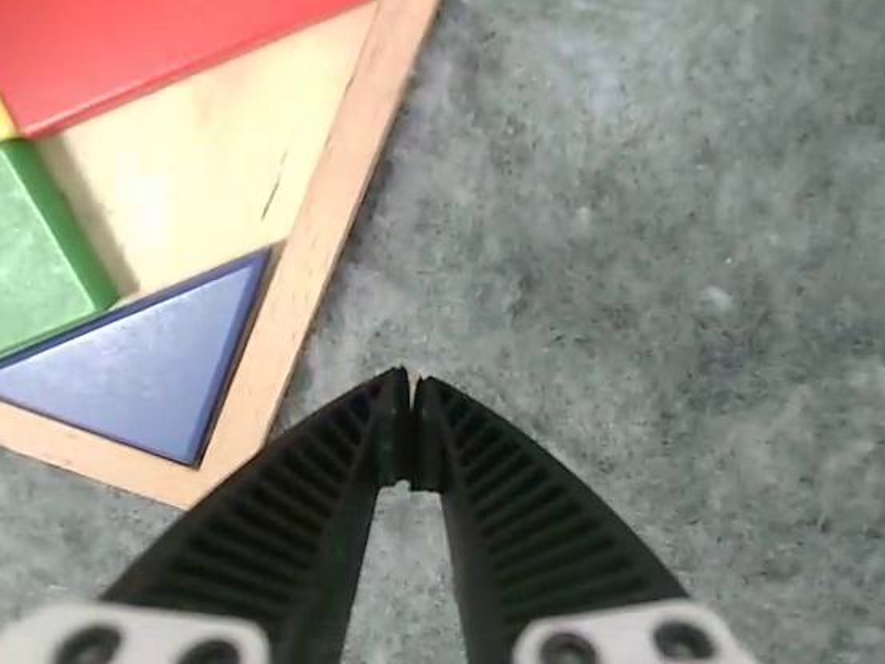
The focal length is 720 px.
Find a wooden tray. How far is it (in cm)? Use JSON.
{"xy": [300, 108], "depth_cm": 14.5}
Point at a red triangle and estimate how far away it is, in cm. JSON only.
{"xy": [90, 0], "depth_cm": 13.1}
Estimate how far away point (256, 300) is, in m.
0.15
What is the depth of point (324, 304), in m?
0.15
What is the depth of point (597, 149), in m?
0.15
